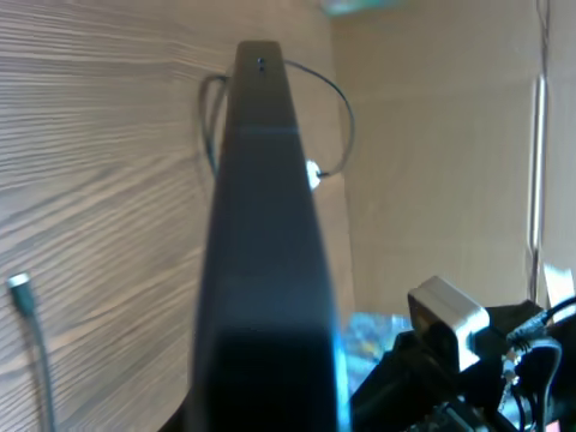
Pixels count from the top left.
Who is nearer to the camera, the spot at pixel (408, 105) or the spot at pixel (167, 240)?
The spot at pixel (167, 240).
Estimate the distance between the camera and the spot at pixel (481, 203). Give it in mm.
948 millimetres.
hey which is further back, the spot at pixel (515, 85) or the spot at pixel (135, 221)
The spot at pixel (515, 85).
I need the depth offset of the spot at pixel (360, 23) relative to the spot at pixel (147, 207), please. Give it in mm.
549 millimetres.
